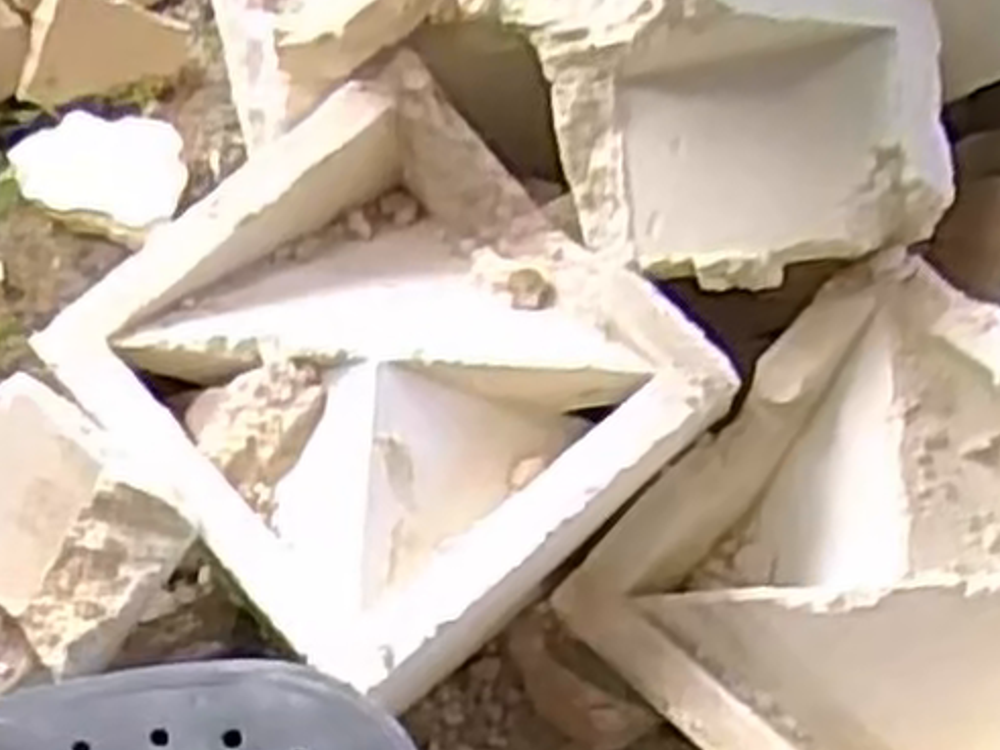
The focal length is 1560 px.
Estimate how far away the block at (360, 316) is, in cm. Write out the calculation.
Edges: (199, 199), (561, 570)
Real span ≈ 20.9 cm
Span in the image = sqrt((561 - 199)^2 + (570 - 199)^2) = 518 px
Distance = focal length * real span / span in the image = 1560 * 20.9 / 518 = 62.9 cm
